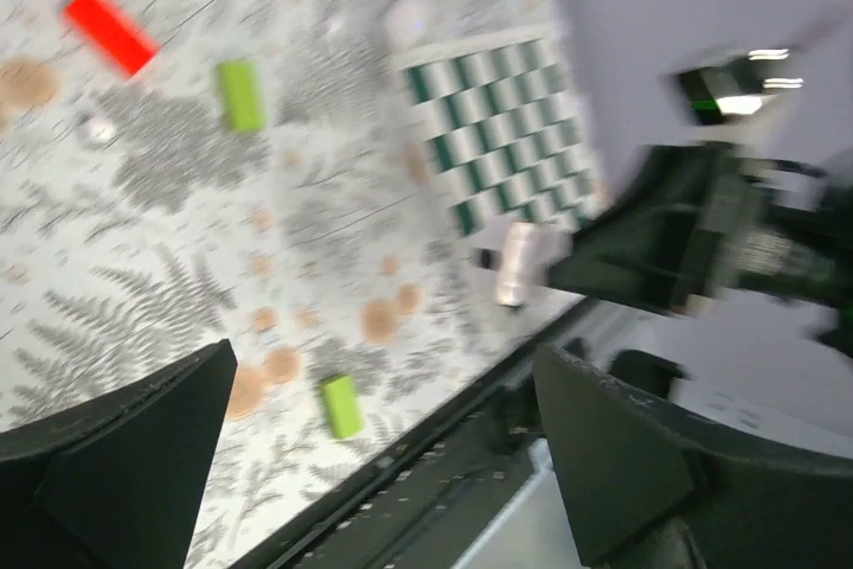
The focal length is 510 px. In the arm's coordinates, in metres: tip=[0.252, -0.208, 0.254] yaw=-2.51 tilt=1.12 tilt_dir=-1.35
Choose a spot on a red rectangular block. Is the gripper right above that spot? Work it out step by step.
Red rectangular block: pixel (108, 30)
Spot straight below the gripper: (147, 345)
Error right in the picture: about -0.037 m
Error up in the picture: about 0.204 m
Picture right, in the arm's axes = (cos(yaw), sin(yaw)) = (cos(-2.51), sin(-2.51)) = (-0.807, -0.590)
Picture up, in the arm's axes = (-sin(yaw), cos(yaw)) = (0.590, -0.807)
Move = error right * picture right + error up * picture up = -0.037 * (-0.807, -0.590) + 0.204 * (0.590, -0.807) = (0.150, -0.143) m
New position = tip + move = (0.252, -0.208) + (0.150, -0.143) = (0.402, -0.351) m
Distance to move = sqrt(0.150^2 + (-0.143)^2) = 0.207 m
Lined up (within 0.02 m)? 0.207 >= 0.02, so no
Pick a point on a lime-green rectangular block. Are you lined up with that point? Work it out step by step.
Lime-green rectangular block: pixel (233, 71)
Spot straight below the gripper: (147, 345)
Error right in the picture: about 0.048 m
Error up in the picture: about 0.205 m
Picture right, in the arm's axes = (cos(yaw), sin(yaw)) = (cos(-2.51), sin(-2.51)) = (-0.807, -0.590)
Picture up, in the arm's axes = (-sin(yaw), cos(yaw)) = (0.590, -0.807)
Move = error right * picture right + error up * picture up = 0.048 * (-0.807, -0.590) + 0.205 * (0.590, -0.807) = (0.082, -0.194) m
New position = tip + move = (0.252, -0.208) + (0.082, -0.194) = (0.334, -0.402) m
Distance to move = sqrt(0.082^2 + (-0.194)^2) = 0.211 m
Lined up (within 0.02 m)? 0.211 >= 0.02, so no
